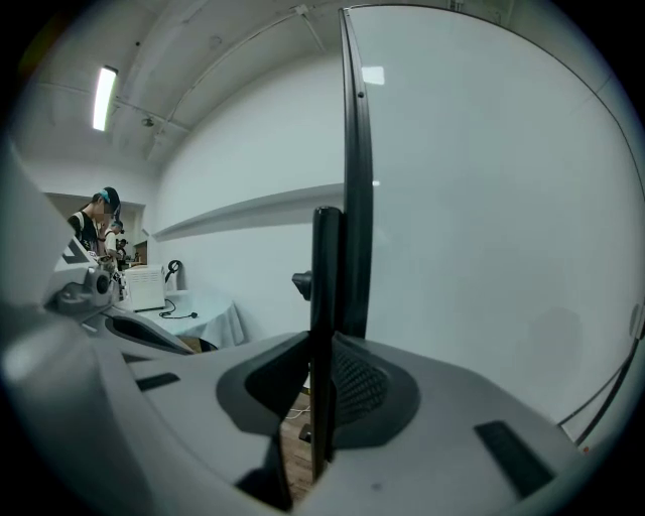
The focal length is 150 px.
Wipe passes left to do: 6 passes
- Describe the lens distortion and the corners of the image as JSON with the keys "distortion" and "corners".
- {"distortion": "strong fisheye curvature", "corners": "dark vignetting"}
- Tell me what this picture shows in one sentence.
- A fisheye view of a white-walled room shows a large white board with a black frame beside a black post, pale gripper parts in the foreground, and a person near a cloth-covered table on the left.
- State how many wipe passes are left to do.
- 6 passes
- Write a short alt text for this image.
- Wide-angle view of a whiteboard-like panel and a black upright in a white room.
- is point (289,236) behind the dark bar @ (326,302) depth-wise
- Yep.
